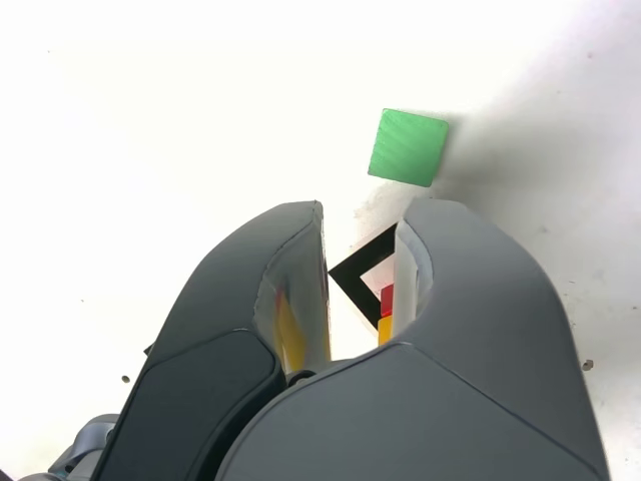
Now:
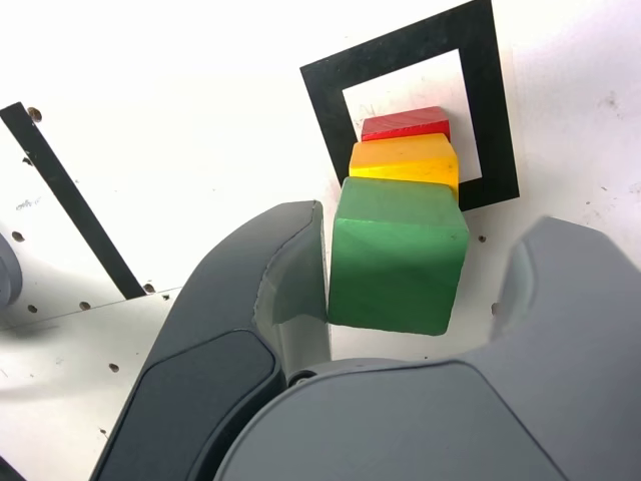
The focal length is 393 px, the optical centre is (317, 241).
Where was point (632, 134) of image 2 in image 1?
[571, 243]
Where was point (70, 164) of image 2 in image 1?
hidden
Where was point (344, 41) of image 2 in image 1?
[350, 249]
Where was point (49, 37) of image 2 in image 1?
[168, 299]
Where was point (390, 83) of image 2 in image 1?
[389, 263]
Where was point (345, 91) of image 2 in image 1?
[361, 276]
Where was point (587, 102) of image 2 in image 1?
[528, 234]
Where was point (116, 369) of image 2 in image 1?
out of view
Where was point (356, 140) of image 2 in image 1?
[380, 303]
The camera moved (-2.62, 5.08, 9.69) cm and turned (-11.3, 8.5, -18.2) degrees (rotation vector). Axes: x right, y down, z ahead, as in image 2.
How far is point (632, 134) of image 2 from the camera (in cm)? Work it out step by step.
Same point in image 1: (571, 243)
Lens distortion: small
Without the rotation = (571, 243) rotated by (11.3, -8.5, 18.2) degrees = (495, 234)
Parallax in x = 495 − 632 = -137 px
Pixels from centre = 495 − 317 = 178 px
Depth = (focal length × move right − pixels from centre × move ahead) ÷ parallax = (393 × (-2.62) − 178 × 9.69) ÷ (-137) = (-1029.66 − 1724.82) ÷ (-137) = -2754.48 ÷ (-137) = 20.1 cm
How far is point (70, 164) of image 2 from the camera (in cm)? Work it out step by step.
Same point in image 1: hidden, so can't triangulate
Depth by eye ≈ 25.4 cm
